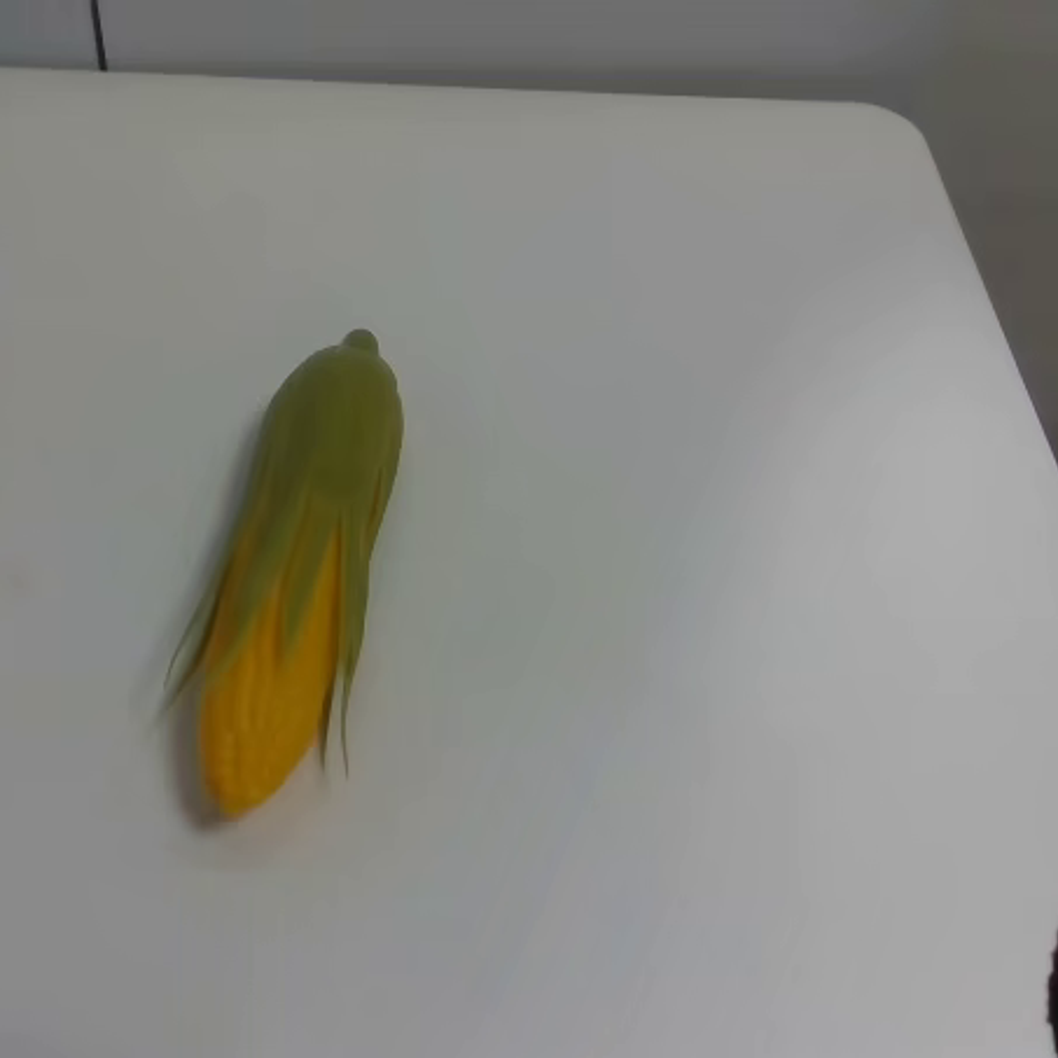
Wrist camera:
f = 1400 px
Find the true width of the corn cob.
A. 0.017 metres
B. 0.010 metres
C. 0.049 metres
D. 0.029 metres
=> C.
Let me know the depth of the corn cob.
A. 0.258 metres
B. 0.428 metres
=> B.
